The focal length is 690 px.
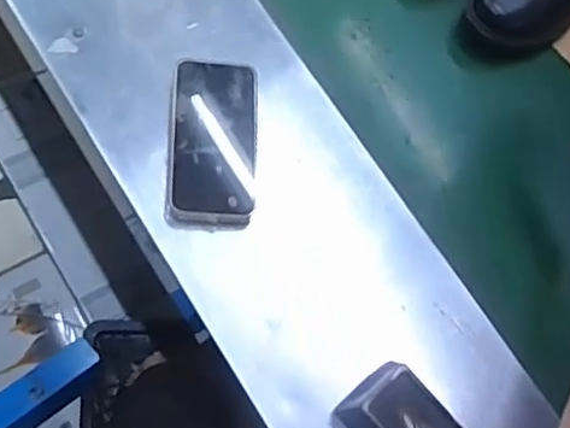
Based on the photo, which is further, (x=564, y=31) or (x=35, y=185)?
(x=35, y=185)

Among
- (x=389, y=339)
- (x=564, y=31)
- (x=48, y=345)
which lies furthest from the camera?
(x=48, y=345)

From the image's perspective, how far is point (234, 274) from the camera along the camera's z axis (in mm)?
619

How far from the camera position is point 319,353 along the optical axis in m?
0.612

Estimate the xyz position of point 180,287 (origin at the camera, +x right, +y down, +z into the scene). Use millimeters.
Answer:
(-93, 65, 605)

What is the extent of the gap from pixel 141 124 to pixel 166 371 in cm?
23.4

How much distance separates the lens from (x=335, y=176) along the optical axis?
665 mm

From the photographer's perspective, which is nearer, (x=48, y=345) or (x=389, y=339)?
(x=389, y=339)

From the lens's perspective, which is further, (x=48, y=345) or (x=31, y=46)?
(x=48, y=345)

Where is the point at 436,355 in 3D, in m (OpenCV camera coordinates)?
(0.137, 0.128, 0.621)

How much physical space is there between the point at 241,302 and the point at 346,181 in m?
0.156

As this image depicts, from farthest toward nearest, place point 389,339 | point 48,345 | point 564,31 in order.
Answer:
point 48,345
point 564,31
point 389,339

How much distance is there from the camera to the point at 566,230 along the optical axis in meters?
0.691

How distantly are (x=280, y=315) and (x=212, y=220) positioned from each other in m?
0.105

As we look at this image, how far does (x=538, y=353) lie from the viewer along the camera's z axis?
726mm

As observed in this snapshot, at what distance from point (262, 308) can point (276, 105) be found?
0.196m

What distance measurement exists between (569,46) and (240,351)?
549 mm

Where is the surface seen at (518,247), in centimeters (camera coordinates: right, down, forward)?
(24.9, 3.7, 74.4)

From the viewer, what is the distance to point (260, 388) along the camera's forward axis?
1.914 ft

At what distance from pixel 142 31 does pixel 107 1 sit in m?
0.055

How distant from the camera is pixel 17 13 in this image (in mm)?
686

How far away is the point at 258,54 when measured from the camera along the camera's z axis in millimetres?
698

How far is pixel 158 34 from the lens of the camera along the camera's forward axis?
27.33 inches
